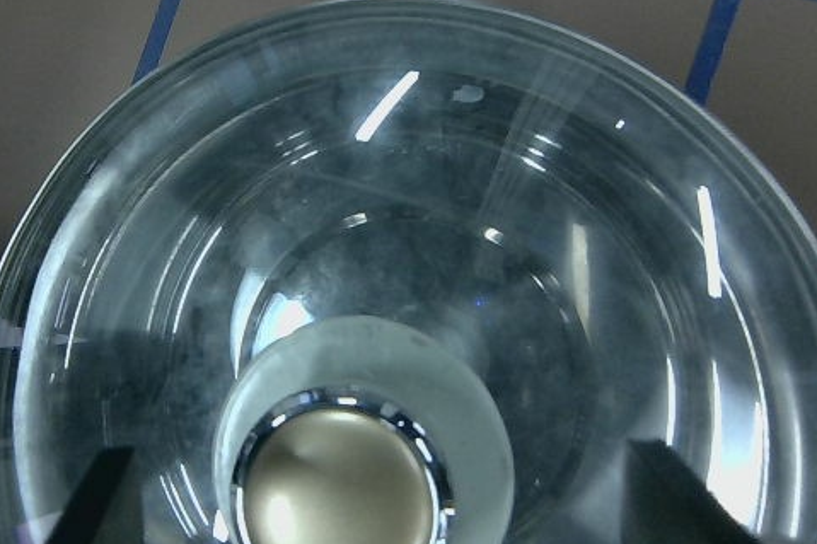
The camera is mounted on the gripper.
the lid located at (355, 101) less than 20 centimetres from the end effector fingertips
yes
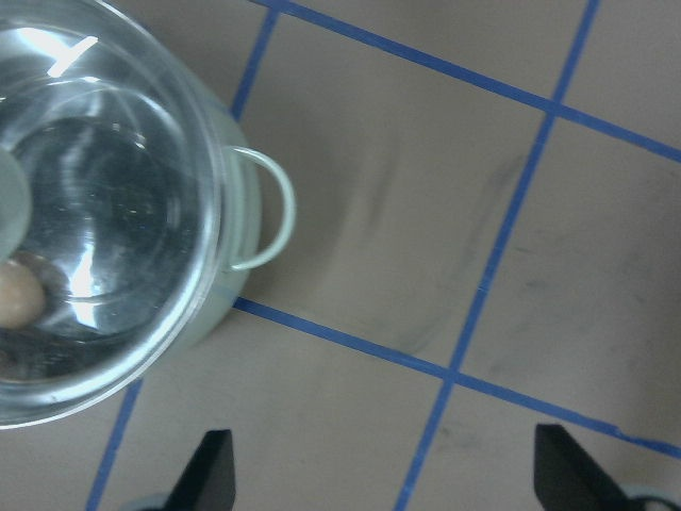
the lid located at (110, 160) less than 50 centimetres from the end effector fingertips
yes
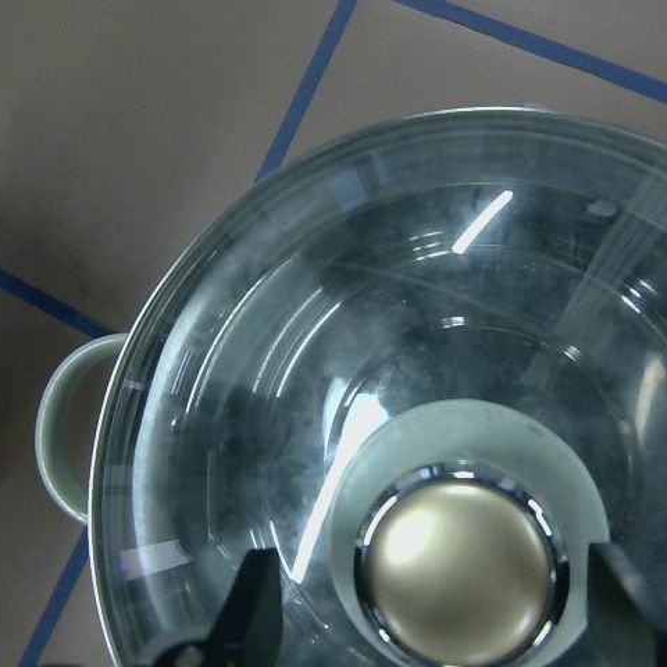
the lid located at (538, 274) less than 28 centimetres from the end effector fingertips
yes
